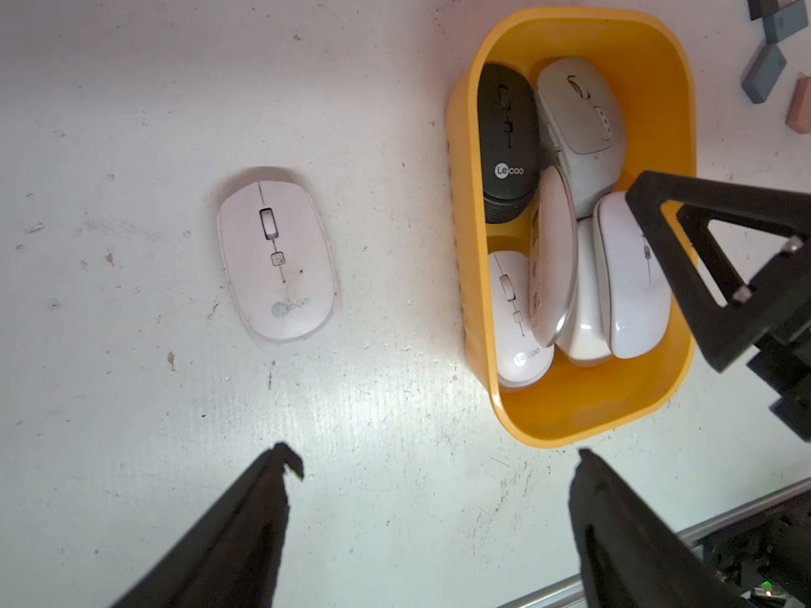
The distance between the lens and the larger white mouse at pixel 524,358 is 0.275 m.
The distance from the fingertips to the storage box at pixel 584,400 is 0.228 m.
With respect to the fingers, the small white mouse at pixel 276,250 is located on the left.
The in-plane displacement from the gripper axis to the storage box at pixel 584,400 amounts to 0.112 m to the right and 0.132 m down.
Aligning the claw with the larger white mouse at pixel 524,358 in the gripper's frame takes 0.066 m to the right and 0.099 m down.
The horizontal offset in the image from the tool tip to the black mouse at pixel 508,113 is 0.053 m to the right.
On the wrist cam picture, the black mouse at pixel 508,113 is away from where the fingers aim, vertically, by 0.043 m up.
